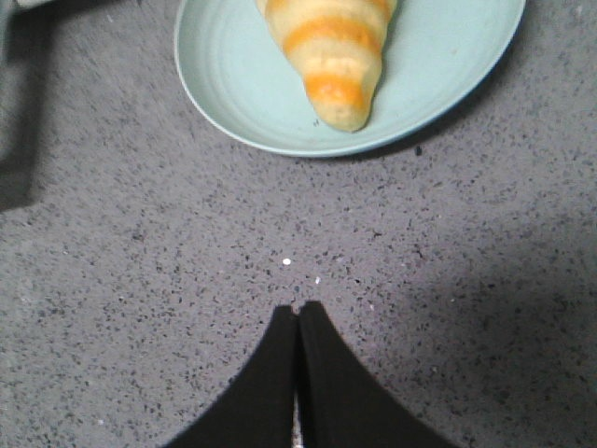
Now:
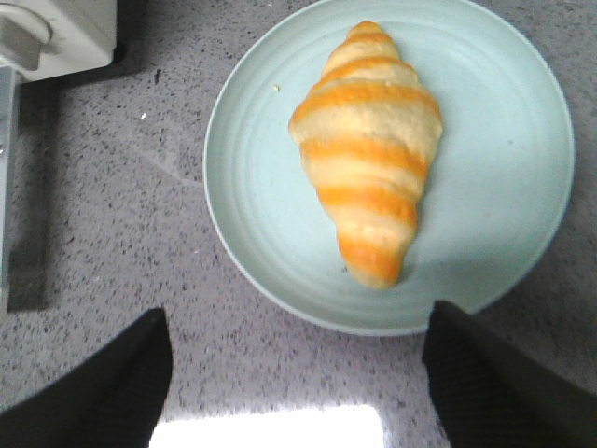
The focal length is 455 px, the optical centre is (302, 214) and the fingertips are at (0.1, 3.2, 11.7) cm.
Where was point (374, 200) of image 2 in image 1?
[333, 27]
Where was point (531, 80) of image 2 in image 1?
out of view
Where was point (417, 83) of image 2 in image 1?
out of view
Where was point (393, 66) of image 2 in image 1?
out of view
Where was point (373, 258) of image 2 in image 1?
[338, 89]
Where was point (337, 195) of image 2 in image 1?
[298, 35]
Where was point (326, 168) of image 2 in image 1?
[287, 14]
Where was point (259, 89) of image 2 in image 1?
out of view
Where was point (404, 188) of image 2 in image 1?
[363, 16]
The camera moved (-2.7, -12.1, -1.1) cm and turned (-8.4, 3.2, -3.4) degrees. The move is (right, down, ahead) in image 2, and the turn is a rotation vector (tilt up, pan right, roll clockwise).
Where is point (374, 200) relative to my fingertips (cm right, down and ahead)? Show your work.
Match in image 1: (333, 27)
Lens distortion: small
Corrected for the turn = (333, 27) rotated by (8.4, -3.2, 3.4) degrees = (323, -54)
Parallax in y = -54 - 200 = -254 px
Pixels from centre = -54 - 214 = -268 px
Depth = (focal length * move down - pixels from centre * move ahead) / parallax = (455 * (-12.1) - (-268) * (-1.1)) / (-254) = (-5505.5 - 294.8) / (-254) = -5800.3 / (-254) = 22.8 cm
Right of the camera = (x - centre x) * depth / focal length = (374 - 302) * 22.8 / 455 = 3.6 cm
Down from the camera = (y - centre y) * depth / focal length = (200 - 214) * 22.8 / 455 = -0.7 cm
Offset = (right, down, depth) - fingertips = (3.6, -0.7, 22.8) - (0.1, 3.2, 11.7) = (3.5, -3.9, 11.1) cm
If I closed now, would that point be between the fingertips? no
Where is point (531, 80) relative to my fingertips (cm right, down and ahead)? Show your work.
Match in image 1: out of view, so can't triangulate
Depth: about 25.1 cm
Right of the camera: about 12.5 cm
Down from the camera: about -7.3 cm
Offset = (right, down, depth) - fingertips = (12.5, -7.3, 25.1) - (0.1, 3.2, 11.7) = (12.4, -10.5, 13.4) cm
If I closed now, would that point be between the fingertips? no
